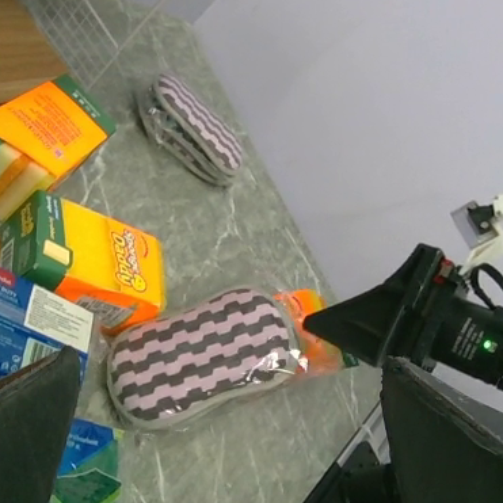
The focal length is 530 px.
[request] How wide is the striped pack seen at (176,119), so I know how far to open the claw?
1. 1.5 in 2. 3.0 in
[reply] 2
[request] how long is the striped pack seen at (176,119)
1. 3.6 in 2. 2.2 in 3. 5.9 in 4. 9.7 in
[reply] 3
